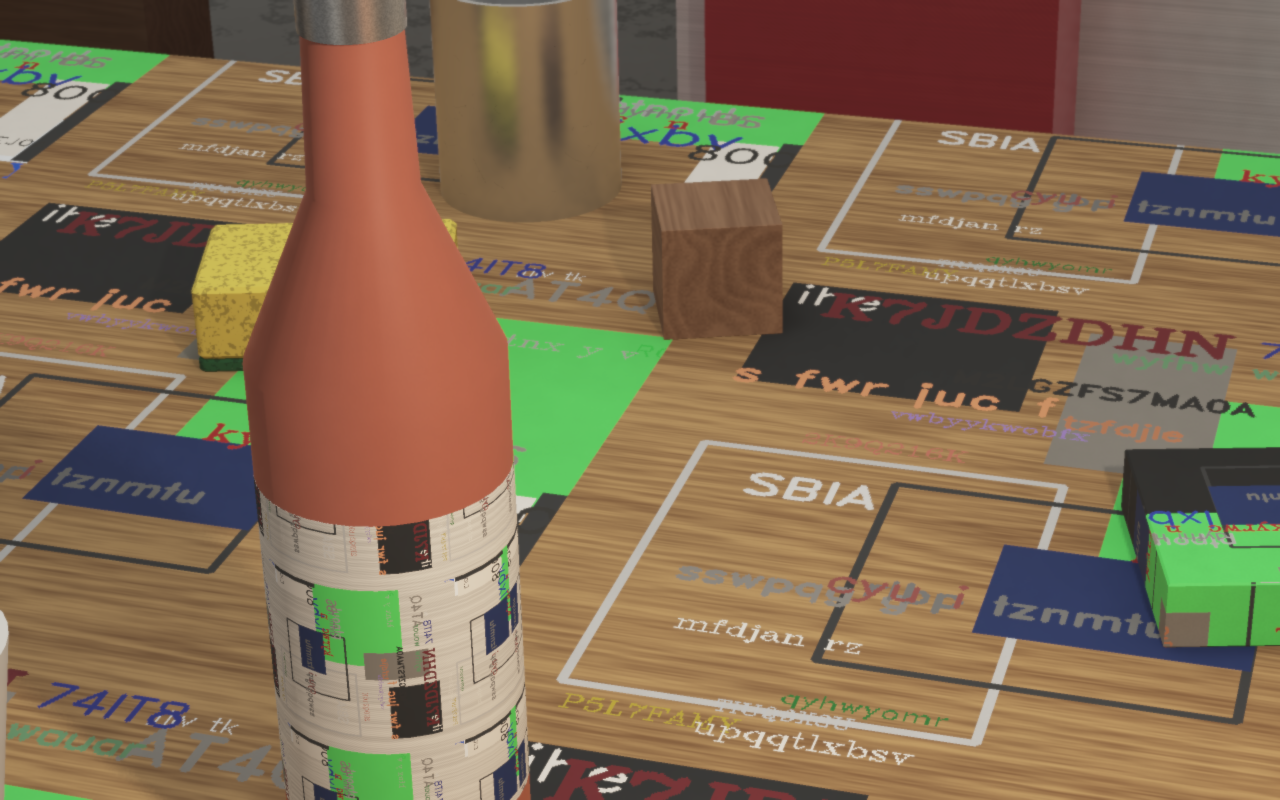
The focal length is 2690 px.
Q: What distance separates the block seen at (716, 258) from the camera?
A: ~1.183 metres
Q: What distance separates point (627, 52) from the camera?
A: ~3.355 metres
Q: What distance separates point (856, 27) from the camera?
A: ~2.344 metres
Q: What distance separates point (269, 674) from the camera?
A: ~0.963 metres
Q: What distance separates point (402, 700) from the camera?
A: ~0.781 metres
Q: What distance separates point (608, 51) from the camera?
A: ~1.308 metres
